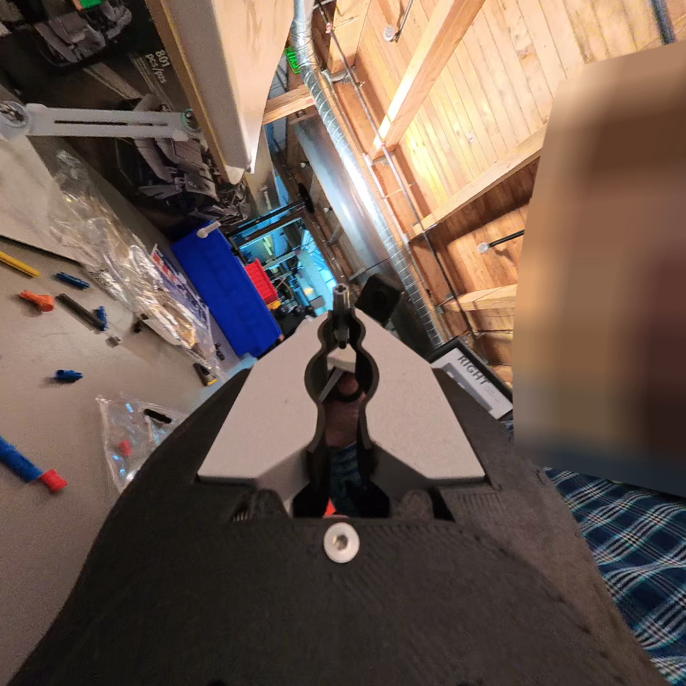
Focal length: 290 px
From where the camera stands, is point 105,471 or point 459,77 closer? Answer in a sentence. Point 105,471 is nearer.
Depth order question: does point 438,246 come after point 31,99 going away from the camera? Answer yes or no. Yes.
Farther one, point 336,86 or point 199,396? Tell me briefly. Looks like point 336,86.
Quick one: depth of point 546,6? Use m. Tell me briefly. Around 2.0 meters.
